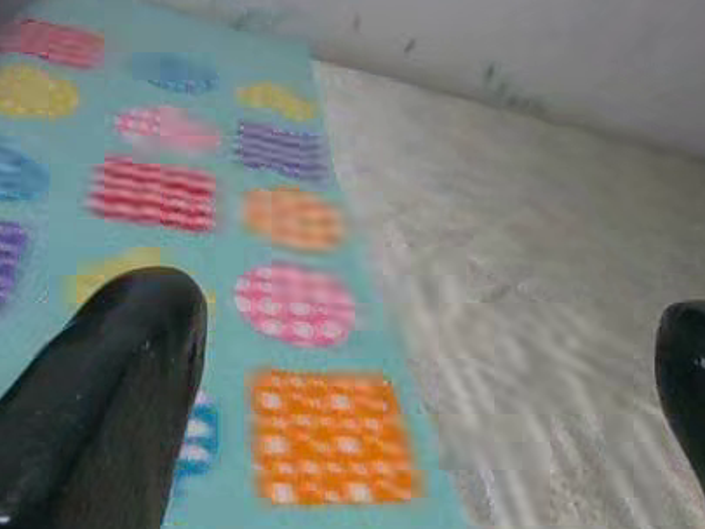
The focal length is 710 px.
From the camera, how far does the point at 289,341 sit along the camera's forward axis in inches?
26.02

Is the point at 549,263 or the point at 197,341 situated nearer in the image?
the point at 197,341

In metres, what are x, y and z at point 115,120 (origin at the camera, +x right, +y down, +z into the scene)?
(-0.289, -0.177, 0.892)

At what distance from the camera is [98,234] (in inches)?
27.74

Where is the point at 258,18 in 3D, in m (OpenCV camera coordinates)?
(-0.167, -0.446, 1.299)

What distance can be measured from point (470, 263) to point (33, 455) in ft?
2.773

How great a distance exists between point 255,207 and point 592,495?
473 millimetres

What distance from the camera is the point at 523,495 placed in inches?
23.48

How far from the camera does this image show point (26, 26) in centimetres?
101.9

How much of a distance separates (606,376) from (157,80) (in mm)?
718

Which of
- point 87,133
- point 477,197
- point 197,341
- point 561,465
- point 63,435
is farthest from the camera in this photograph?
point 477,197

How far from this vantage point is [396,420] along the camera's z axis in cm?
61.7

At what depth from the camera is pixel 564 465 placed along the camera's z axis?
0.641 metres

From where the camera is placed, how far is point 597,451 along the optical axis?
670 millimetres

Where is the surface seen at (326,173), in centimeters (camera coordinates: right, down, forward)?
(-3.3, -12.2, 95.6)

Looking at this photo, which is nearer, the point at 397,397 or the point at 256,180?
the point at 397,397

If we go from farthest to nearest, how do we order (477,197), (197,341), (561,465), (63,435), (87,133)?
(477,197) → (87,133) → (561,465) → (197,341) → (63,435)

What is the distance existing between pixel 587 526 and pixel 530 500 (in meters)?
0.053

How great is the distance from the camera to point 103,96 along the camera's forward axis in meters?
0.931

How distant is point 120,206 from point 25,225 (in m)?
0.099

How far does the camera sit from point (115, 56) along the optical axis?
1035 mm

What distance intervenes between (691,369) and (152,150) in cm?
83.5

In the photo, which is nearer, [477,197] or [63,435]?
[63,435]
